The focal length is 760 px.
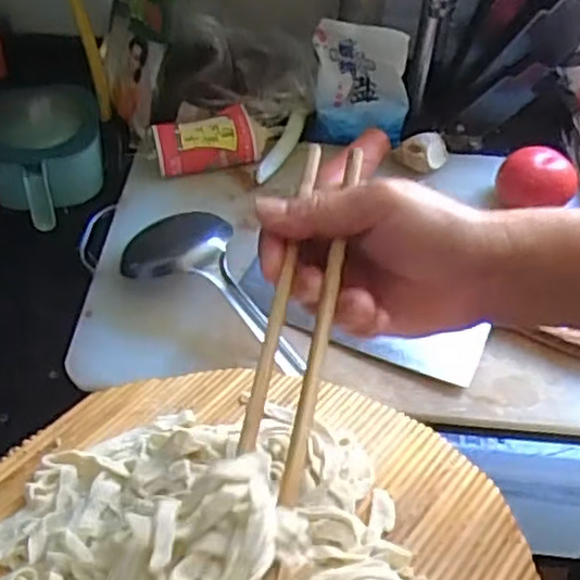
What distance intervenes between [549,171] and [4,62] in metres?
0.629

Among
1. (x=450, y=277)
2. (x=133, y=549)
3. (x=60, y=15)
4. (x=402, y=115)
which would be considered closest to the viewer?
(x=133, y=549)

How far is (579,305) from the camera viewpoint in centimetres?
35.9

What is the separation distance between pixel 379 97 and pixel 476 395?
36.4 cm

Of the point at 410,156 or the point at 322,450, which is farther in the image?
the point at 410,156

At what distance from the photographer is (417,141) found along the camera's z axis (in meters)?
0.810

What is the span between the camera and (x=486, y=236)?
343 millimetres

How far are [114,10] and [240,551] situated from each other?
795mm

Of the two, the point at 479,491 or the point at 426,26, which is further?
the point at 426,26

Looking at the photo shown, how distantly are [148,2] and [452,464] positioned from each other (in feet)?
1.938

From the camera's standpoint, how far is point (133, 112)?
84.8cm

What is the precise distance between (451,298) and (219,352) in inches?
13.73

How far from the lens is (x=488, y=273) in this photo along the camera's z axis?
345 millimetres

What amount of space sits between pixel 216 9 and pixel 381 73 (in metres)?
0.223

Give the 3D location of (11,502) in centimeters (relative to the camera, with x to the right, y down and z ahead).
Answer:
(-14.6, 11.1, 39.7)

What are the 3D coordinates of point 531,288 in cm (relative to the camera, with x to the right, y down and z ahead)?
(11.0, -0.1, 35.1)

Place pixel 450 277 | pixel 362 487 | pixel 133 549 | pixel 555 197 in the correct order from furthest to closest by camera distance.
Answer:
pixel 555 197 > pixel 362 487 > pixel 450 277 > pixel 133 549

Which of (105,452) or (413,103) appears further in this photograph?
(413,103)

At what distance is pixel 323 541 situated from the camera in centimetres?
35.4

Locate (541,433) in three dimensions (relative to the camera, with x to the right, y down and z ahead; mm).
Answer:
(207, 118, 639)

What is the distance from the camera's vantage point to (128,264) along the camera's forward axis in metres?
0.694

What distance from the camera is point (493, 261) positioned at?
0.345 m

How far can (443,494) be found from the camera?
15.55 inches
